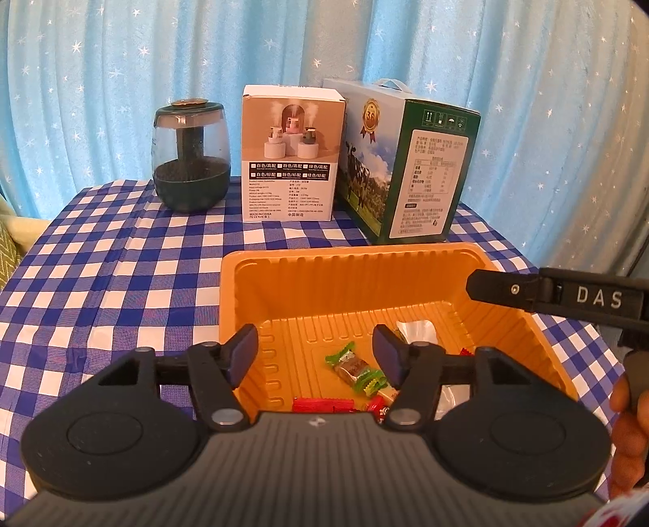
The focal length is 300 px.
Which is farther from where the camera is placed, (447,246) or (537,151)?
(537,151)

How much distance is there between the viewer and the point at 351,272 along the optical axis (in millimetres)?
283

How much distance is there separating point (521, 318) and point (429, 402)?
0.792ft

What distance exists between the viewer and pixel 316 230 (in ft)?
1.42

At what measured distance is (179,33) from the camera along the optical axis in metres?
0.49

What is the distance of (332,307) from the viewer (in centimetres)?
29.7

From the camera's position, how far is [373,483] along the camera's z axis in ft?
0.14

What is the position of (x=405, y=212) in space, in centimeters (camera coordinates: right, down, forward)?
(11.8, -5.8, 38.4)

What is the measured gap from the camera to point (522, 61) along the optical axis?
0.49 metres

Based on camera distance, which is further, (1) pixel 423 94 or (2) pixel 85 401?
(1) pixel 423 94

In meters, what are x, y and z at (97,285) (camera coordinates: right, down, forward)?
(-0.257, 0.035, 0.288)

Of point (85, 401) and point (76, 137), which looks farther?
point (76, 137)

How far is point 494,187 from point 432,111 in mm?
541

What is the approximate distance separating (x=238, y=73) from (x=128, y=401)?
0.70 metres

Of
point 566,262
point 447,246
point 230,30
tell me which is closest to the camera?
point 447,246

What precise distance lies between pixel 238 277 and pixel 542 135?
0.83 meters

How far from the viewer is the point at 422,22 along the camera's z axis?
465 mm

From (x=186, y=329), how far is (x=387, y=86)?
44.2 centimetres

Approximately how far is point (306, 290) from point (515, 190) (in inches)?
29.19

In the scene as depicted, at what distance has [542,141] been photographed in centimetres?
60.1

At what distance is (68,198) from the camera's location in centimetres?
75.4

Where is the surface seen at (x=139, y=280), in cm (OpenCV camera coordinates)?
(-20.6, 2.8, 30.9)

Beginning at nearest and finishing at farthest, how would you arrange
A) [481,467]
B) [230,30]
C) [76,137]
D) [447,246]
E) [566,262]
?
1. [481,467]
2. [447,246]
3. [230,30]
4. [76,137]
5. [566,262]
